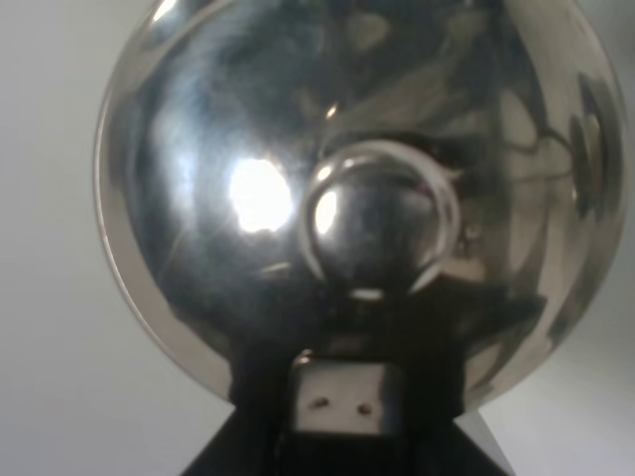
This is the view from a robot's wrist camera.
What's the camera depth reading for the spot at pixel (326, 445)? No need to be exact.
9 centimetres

in the picture how much farther away the spot at pixel (2, 405) is than the spot at pixel (415, 382)
No need to be exact.
21 centimetres

What's the distance to the spot at pixel (24, 224) from the camera position? No need to be exact.
30 centimetres

What depth would a depth sensor at the camera report for the spot at pixel (56, 349)? No need to be exact.
31 centimetres

what depth is the spot at pixel (121, 374) at
No need to be exact.
31 centimetres

